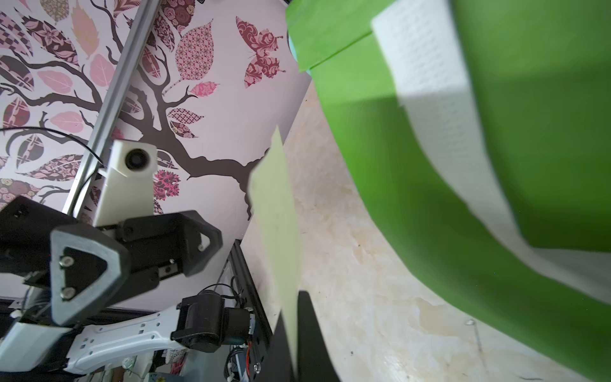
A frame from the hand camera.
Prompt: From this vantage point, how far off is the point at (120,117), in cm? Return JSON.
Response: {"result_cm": 54.4}

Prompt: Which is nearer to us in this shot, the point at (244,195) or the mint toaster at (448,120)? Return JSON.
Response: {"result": null}

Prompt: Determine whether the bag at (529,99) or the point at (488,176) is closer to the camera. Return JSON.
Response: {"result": "bag at (529,99)"}

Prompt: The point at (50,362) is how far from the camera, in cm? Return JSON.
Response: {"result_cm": 33.0}

